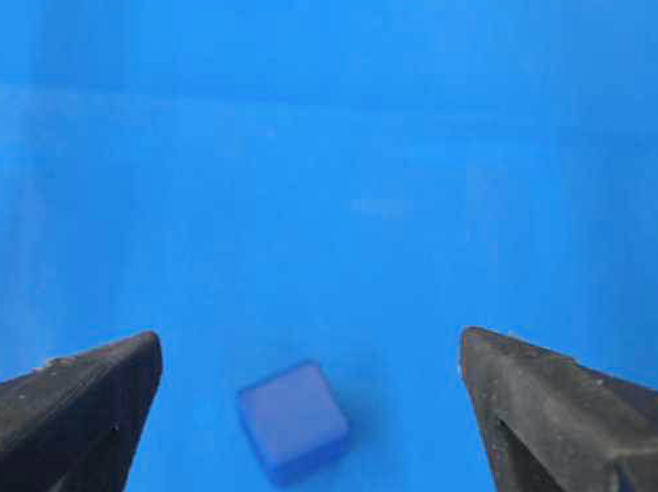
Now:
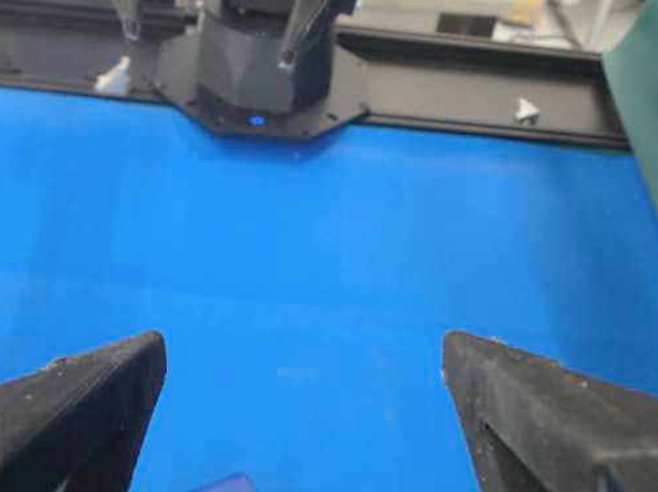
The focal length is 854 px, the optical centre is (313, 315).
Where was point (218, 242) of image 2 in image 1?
[273, 26]
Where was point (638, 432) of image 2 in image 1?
on the gripper
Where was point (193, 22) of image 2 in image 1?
out of view
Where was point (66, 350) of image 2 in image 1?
[91, 188]
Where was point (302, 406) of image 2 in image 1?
[385, 252]
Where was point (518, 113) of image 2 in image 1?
out of view
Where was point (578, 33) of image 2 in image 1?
out of view
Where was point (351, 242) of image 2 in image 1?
[445, 17]
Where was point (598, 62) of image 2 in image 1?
out of view
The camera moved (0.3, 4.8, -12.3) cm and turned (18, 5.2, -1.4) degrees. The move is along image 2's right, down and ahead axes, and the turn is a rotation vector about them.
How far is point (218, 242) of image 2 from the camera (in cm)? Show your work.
Match in image 1: (273, 26)
Lens distortion: small
Corrected for the turn = (273, 26) rotated by (-18, -5.2, 1.4) degrees = (202, 302)
Shift in y = 302 - 242 = 60 px
Pixels from centre = 302 - 315 = -13 px
Depth = (focal length * move down - pixels from centre * move ahead) / shift = (854 * 4.8 - (-13) * (-12.3)) / 60 = (4099.2 - 159.9) / 60 = 3939.3 / 60 = 65.7 cm
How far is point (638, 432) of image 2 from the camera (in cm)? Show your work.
Match in image 1: it moves with the camera, so can't triangulate
Depth ~ 9.5 cm
